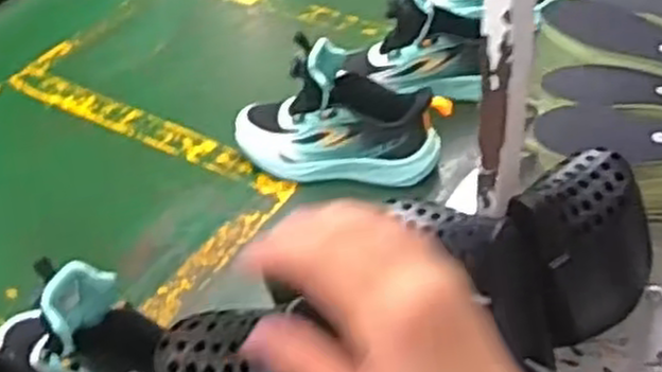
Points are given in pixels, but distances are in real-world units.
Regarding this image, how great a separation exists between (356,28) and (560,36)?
32.6 centimetres

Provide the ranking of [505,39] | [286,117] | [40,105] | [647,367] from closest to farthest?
[505,39], [647,367], [286,117], [40,105]

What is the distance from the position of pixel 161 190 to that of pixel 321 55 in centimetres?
22.1

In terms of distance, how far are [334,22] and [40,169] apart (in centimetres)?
42.3

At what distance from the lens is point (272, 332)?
0.335 meters

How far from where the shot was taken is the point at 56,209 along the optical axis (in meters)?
1.019

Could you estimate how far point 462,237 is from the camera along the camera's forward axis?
0.553 metres

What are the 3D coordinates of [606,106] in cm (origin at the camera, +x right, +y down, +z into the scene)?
(24.8, -7.2, 72.1)

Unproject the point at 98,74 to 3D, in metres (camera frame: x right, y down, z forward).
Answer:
(-0.295, -0.141, 1.015)

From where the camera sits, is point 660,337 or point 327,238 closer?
point 327,238

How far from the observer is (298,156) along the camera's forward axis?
0.825 metres

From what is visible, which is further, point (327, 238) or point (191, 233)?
point (191, 233)

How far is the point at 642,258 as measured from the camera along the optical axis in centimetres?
68.2

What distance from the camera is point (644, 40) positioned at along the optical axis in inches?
30.52

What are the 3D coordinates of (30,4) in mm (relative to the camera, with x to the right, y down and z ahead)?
(-438, -264, 1165)

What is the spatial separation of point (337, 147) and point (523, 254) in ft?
0.944

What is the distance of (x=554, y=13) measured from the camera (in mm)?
827

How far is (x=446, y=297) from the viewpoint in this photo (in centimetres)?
34.3

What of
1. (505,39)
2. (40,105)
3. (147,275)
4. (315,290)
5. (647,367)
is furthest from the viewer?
(40,105)

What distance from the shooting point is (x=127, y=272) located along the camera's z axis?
754mm

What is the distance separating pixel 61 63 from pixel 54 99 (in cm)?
7.9

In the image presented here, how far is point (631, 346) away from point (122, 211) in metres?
0.636

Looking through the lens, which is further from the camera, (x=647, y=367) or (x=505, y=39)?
(x=647, y=367)
